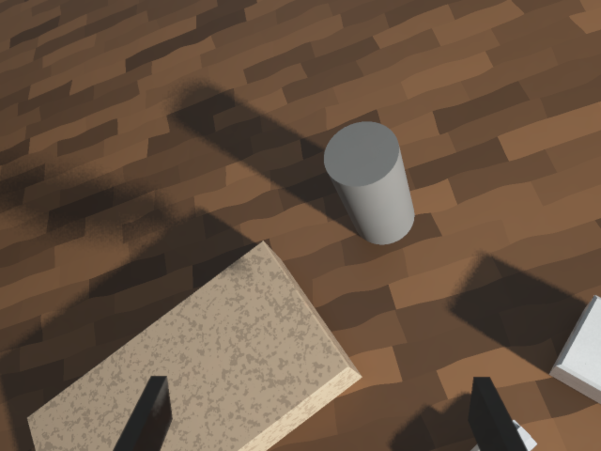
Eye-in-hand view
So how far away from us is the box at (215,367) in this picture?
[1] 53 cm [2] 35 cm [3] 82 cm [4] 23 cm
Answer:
4
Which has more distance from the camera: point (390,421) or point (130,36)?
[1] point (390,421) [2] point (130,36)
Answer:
2
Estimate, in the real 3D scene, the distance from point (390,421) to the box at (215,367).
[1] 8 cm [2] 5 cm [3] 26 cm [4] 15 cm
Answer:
1
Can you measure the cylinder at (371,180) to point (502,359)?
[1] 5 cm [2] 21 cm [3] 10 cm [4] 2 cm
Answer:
3
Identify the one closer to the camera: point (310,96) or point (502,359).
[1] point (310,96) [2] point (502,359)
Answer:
2
